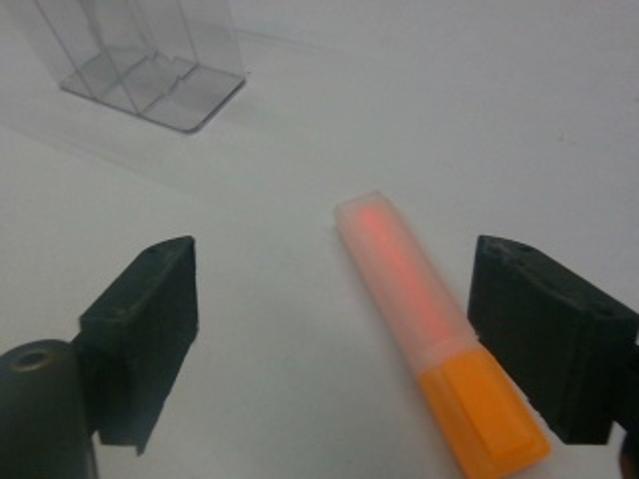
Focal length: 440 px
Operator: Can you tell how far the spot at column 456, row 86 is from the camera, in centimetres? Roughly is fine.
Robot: 25 centimetres.
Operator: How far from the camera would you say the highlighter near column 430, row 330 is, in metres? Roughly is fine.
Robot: 0.15 metres.
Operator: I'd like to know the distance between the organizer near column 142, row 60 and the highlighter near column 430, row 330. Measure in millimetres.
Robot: 205 millimetres.
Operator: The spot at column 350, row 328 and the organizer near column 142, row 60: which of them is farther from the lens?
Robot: The organizer near column 142, row 60.
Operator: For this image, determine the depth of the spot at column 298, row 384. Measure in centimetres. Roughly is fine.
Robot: 16 centimetres.
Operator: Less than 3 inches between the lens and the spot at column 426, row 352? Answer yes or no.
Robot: No.
